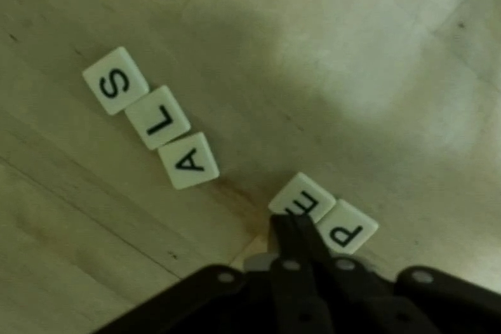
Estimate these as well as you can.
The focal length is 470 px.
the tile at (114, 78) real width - 1.9 cm
